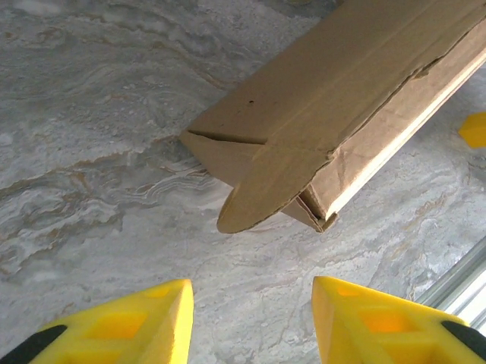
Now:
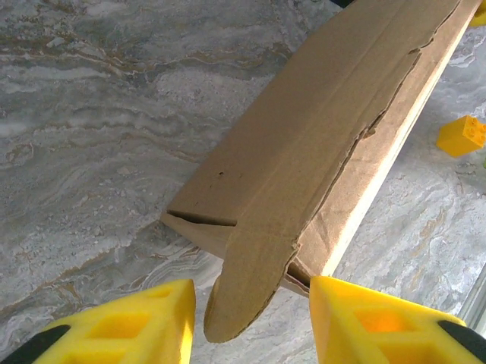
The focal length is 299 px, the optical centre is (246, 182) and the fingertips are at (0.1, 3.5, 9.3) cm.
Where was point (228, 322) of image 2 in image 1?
[245, 216]
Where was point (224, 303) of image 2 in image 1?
[242, 202]
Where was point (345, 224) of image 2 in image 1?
[362, 169]
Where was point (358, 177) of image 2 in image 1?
[386, 128]
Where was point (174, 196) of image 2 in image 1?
[194, 116]
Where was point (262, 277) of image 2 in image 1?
[289, 180]
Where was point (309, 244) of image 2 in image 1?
[326, 177]
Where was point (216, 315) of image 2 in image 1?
[233, 211]
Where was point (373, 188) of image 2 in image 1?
[395, 145]
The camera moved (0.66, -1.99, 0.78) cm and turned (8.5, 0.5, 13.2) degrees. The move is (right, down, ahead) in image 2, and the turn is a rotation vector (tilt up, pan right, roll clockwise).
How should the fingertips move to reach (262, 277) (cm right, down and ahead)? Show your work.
Same point in image 1: (289, 180)
Lens distortion: small
With the camera's turn undone = (289, 180) rotated by (-8.5, -0.5, -13.2) degrees = (290, 215)
Shift in y = 215 - 277 = -62 px
Pixels from centre = 215 - 182 = 33 px
Depth = (focal length × move down - pixels from centre × move ahead) / shift = (299 × (-1.99) - 33 × 0.78) / (-62) = (-595.01 - 25.74) / (-62) = -620.75 / (-62) = 10.0 cm
Right of the camera = (x - centre x) × depth / focal length = (262 - 246) × 10.0 / 299 = 0.5 cm
Down from the camera = (y - centre y) × depth / focal length = (277 - 182) × 10.0 / 299 = 3.2 cm
From the fingertips = (right, down, depth) - fingertips = (0.5, 3.2, 10.0) - (0.1, 3.5, 9.3) = (0.4, -0.3, 0.7) cm
If I closed now, would that point be between the fingertips? maybe
